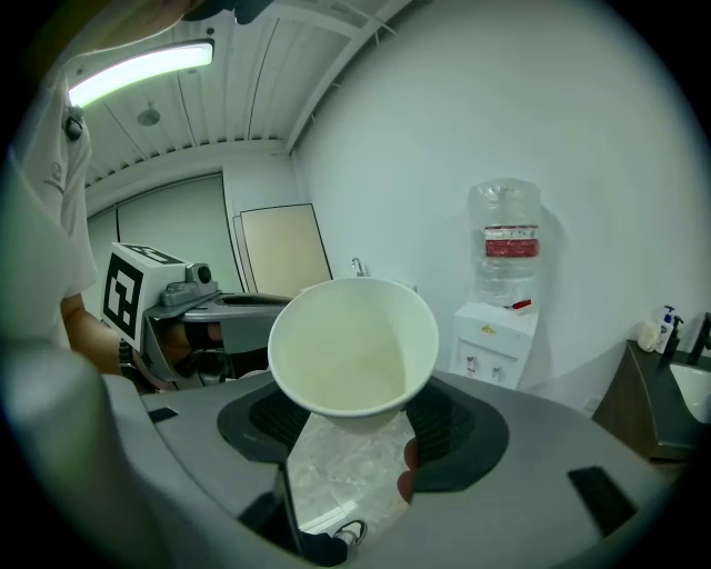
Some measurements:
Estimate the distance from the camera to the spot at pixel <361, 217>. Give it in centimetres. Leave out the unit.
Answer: 134
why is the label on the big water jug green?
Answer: The label on the water jug is red and white, not green.
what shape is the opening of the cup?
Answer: The cup's opening is round.
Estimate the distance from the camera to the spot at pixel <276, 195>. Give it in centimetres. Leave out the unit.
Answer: 200
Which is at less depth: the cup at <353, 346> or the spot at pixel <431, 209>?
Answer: cup at <353, 346>
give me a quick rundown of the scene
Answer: A gripper is holding a pale cup in a white-walled room, with a water dispenser against the wall and a sink counter off to the right. On the left, someone in a white top is next to another grey device with a black and white marker cube on it. A bright strip light hangs from the ceiling.
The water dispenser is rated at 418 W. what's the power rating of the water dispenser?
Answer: The water dispenser is rated at 418 W.
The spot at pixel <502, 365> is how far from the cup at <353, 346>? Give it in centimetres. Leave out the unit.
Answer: 68
